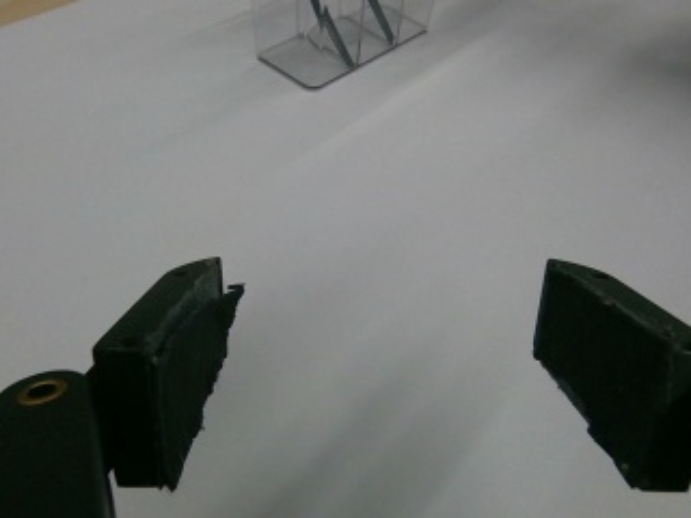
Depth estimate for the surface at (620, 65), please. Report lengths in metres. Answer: 0.348 metres.
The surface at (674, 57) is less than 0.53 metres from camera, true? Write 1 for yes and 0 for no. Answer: 1
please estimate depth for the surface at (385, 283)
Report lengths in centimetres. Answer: 22.2 centimetres.
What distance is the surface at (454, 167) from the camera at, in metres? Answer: 0.272 metres.
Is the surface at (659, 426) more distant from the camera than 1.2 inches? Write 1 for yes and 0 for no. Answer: 1
